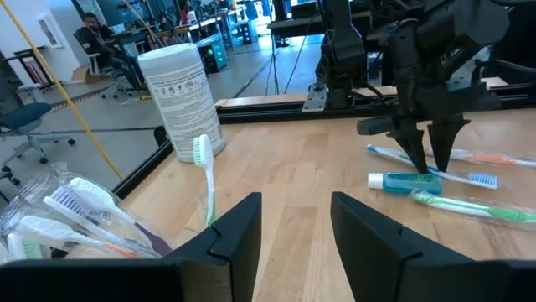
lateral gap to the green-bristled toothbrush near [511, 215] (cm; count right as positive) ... 26.1
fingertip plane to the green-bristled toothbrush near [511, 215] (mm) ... 166
